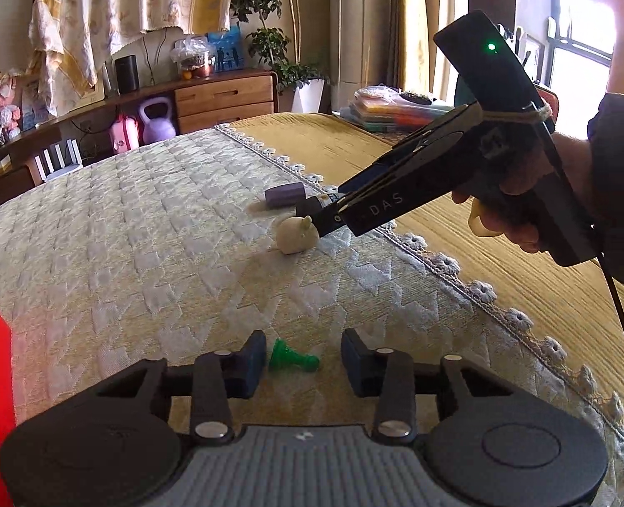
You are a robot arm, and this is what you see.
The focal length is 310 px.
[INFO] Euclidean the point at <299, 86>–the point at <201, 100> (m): 0.51
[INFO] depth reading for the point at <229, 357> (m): 0.10
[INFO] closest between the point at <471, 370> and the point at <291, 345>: point at <471, 370>
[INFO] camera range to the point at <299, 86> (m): 1.47
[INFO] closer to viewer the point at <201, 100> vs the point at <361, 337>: point at <361, 337>
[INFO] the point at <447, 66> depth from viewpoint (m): 1.41
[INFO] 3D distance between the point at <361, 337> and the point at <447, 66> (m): 1.81
